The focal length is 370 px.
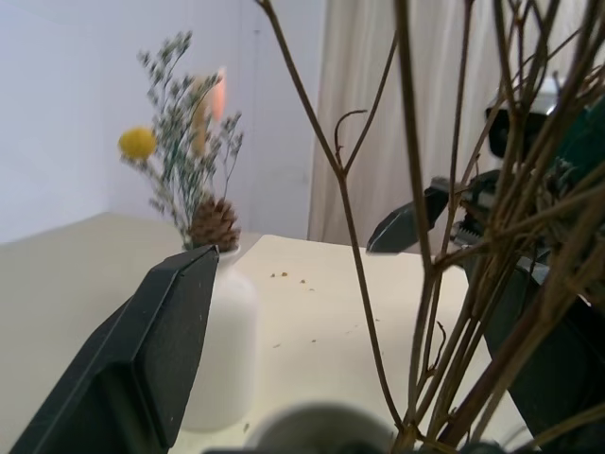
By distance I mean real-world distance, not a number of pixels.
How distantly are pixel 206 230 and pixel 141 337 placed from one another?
0.702 ft

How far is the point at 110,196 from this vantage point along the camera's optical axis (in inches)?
34.63

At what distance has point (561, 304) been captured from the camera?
0.071 metres

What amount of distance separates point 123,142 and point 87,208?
0.662 metres

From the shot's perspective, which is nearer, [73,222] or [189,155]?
[189,155]

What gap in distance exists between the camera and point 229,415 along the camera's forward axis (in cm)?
29.8

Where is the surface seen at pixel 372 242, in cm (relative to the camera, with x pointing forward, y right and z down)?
(21.9, 4.1, 0.7)

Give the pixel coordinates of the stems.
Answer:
(473,312)

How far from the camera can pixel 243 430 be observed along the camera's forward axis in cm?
29.7

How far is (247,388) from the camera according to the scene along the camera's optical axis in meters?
0.311

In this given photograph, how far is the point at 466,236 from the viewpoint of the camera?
0.235 m

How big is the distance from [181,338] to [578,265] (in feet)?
0.280

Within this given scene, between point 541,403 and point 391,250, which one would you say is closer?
point 541,403

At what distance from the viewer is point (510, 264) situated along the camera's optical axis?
0.296 feet

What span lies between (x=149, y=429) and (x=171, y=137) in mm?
249

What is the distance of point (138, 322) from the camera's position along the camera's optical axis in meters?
0.064

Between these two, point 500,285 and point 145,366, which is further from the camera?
point 500,285

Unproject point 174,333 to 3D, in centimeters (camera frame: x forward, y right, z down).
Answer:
(7.2, -2.5, 2.0)
